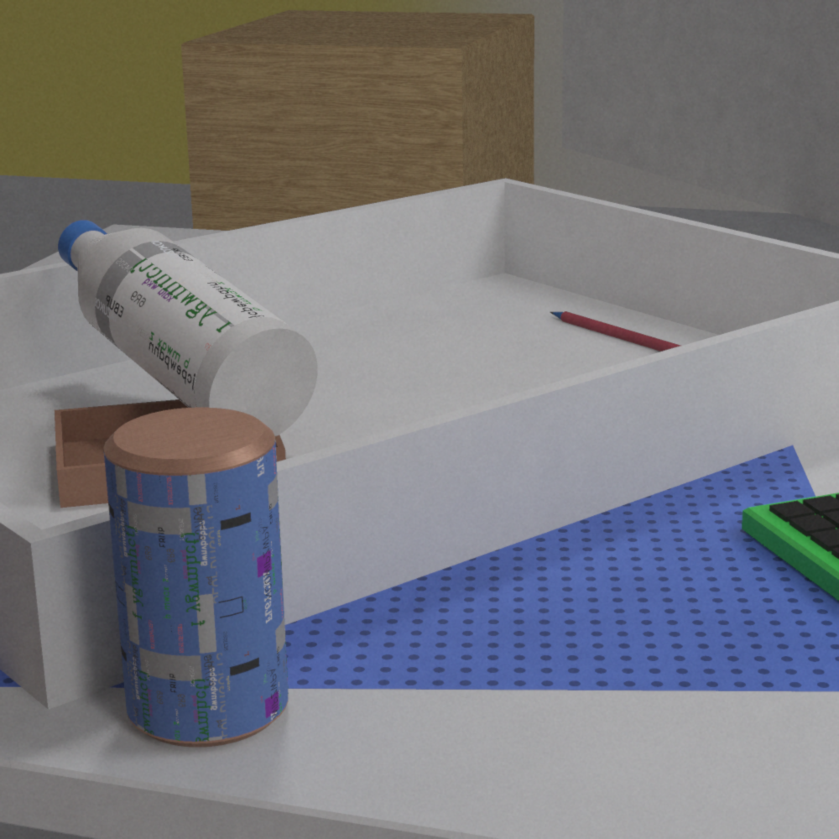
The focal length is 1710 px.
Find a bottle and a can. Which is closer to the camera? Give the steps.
Bottle: pixel (190, 325), depth ≈ 92.0 cm
Can: pixel (198, 574), depth ≈ 64.8 cm
Compare the depths: 64.8 < 92.0
Closer to the camera: can
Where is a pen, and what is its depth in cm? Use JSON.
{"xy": [615, 331], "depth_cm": 116.7}
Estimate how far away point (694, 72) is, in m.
5.52
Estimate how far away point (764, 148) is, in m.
5.28
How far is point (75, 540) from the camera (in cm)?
69.6
